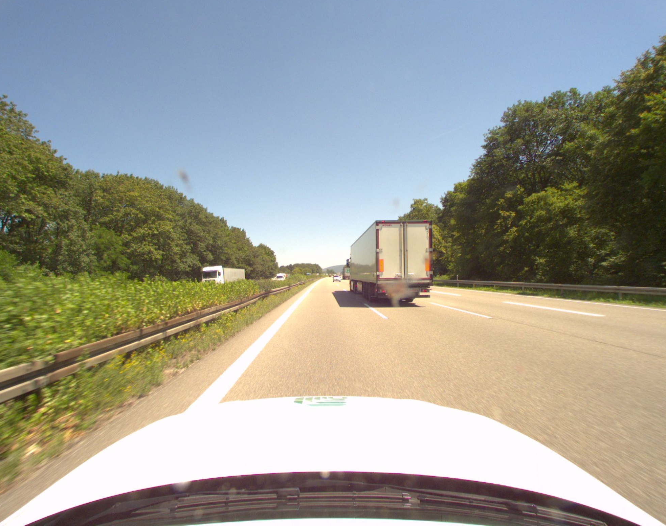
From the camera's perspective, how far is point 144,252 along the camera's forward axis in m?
48.9

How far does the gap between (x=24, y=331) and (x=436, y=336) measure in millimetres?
7547

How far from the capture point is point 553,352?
6341mm

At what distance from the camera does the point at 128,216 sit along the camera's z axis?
1980 inches

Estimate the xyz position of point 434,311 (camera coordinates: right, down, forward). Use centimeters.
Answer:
(406, 196, 1354)

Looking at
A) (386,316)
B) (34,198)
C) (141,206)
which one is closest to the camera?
(386,316)

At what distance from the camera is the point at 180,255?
63259mm

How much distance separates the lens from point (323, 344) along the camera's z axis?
23.5ft

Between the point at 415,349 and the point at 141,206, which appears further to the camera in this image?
the point at 141,206

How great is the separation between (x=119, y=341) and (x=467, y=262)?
45.2m

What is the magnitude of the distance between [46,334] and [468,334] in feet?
26.5

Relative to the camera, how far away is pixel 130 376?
4117mm

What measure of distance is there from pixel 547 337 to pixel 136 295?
8.78m

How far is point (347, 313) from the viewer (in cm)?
1321

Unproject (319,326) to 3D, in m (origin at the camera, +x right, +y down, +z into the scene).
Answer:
(-0.42, 1.88, 9.71)

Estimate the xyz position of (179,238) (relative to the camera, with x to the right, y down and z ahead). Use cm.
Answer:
(-2914, -456, 6076)

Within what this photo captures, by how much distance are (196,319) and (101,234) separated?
49462 mm

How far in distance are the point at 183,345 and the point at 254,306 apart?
7.05 meters

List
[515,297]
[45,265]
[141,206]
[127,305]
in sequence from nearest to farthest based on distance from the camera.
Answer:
1. [127,305]
2. [515,297]
3. [45,265]
4. [141,206]

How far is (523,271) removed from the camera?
35997mm

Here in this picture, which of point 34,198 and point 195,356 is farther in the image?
point 34,198

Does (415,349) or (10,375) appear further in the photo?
(415,349)

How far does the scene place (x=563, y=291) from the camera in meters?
21.2
